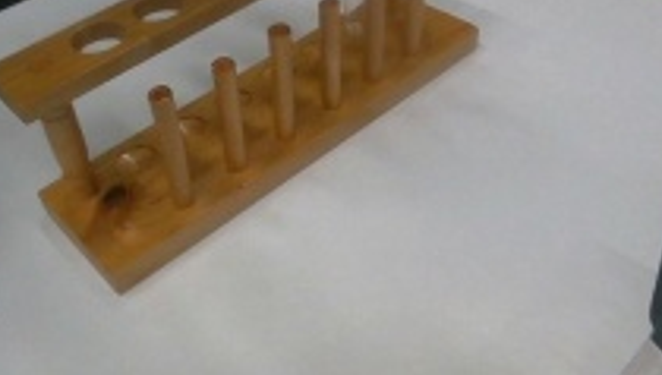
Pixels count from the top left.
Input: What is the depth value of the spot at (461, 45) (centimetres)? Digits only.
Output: 38.0
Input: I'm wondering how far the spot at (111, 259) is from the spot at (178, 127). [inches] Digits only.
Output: 2.4
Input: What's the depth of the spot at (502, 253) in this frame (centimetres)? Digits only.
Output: 29.2
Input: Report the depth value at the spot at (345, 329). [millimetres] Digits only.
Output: 267
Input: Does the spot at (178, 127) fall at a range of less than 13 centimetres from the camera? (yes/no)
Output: No
